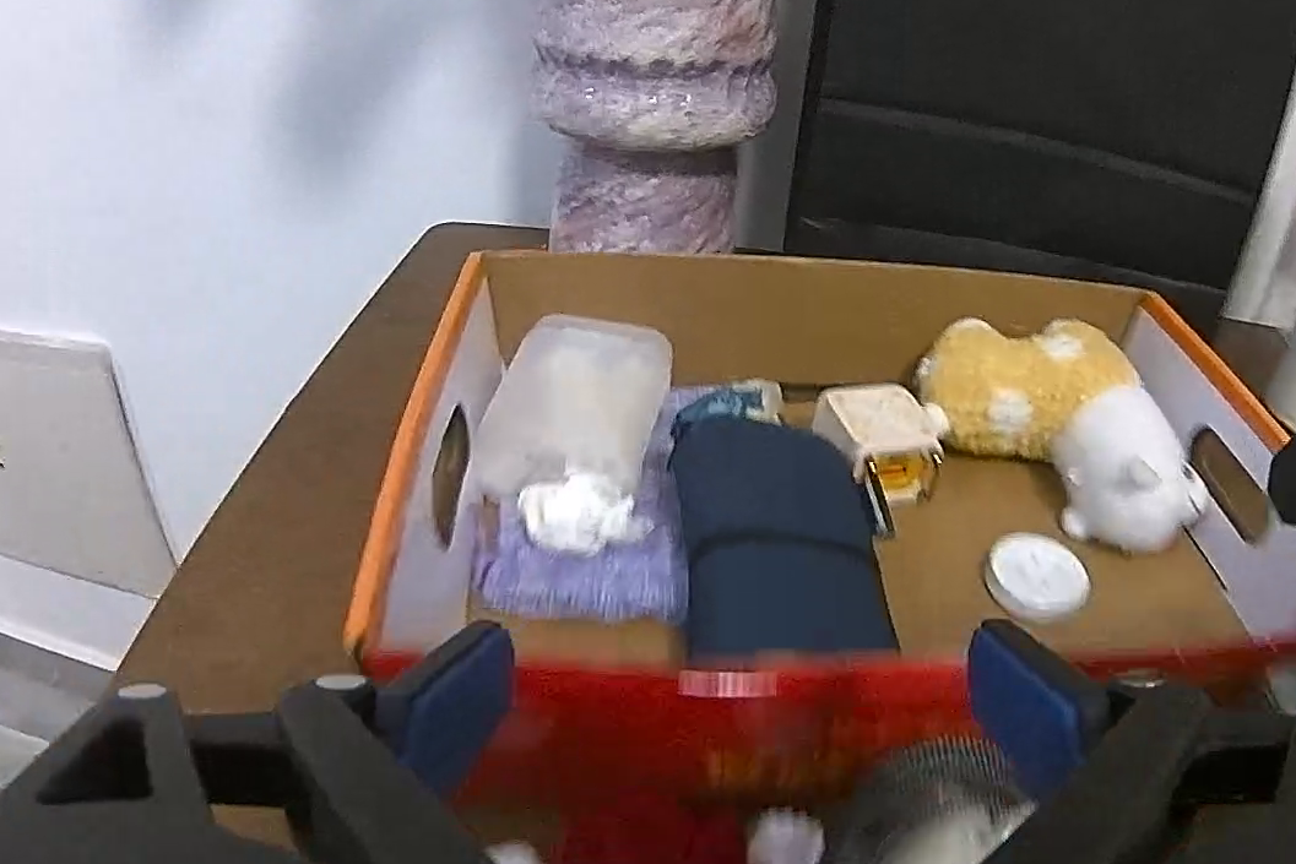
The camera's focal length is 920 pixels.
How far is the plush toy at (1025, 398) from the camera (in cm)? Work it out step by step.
True size ≈ 5.3 cm
Endpoints: (1025, 457), (1027, 337)
Size in pixels = √((1027 - 1025)² + (457 - 337)²) = 120 px
Depth = focal length × true size / size in pixels = 920 × 5.3 / 120 = 40.6 cm
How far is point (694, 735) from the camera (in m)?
0.220
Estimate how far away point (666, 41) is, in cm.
40.5
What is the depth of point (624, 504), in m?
0.323
